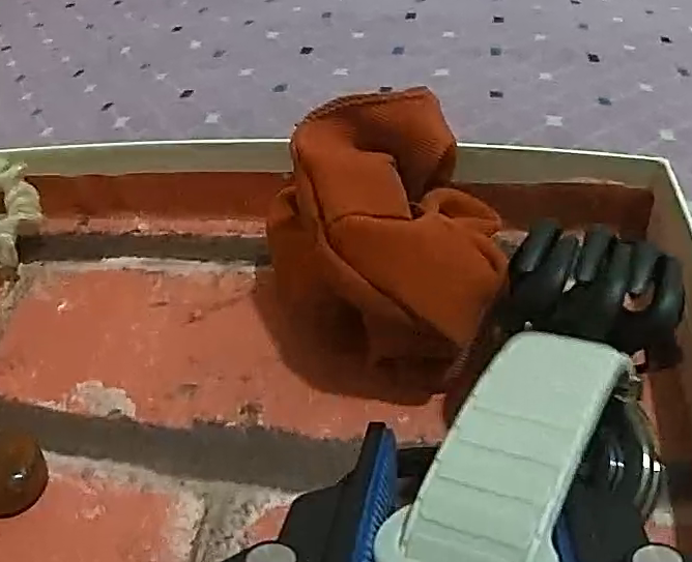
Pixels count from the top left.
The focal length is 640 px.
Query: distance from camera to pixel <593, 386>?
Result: 0.095 metres.
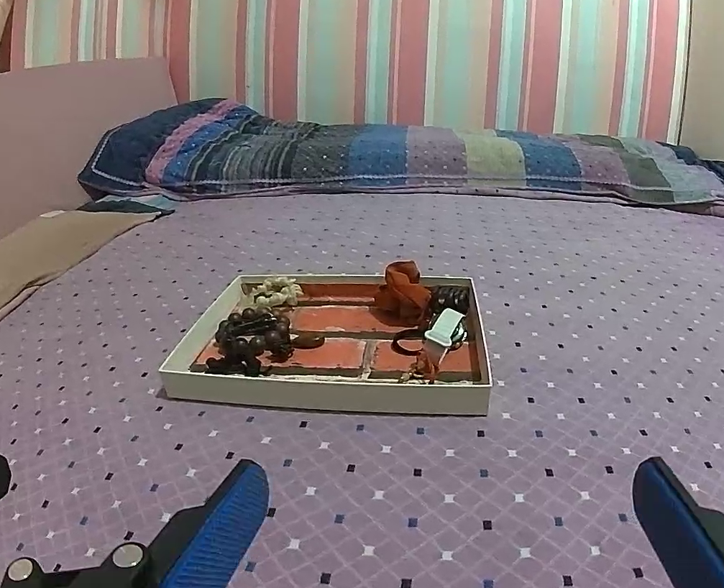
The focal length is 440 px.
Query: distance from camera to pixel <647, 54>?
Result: 1.388 metres.
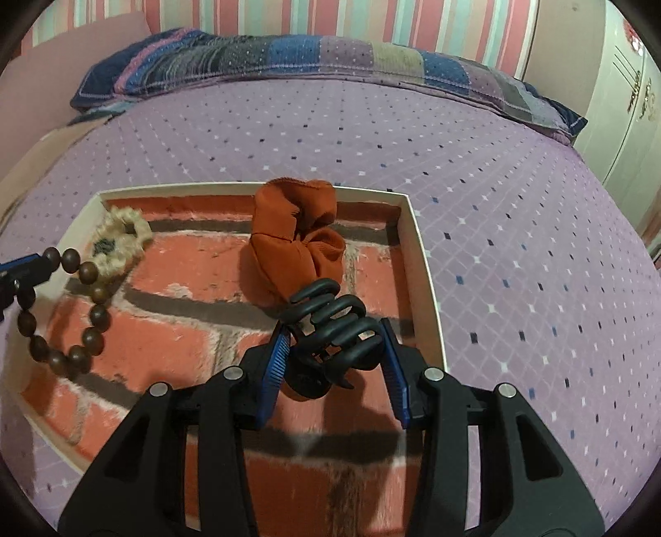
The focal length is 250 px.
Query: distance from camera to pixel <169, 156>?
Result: 0.297 metres.
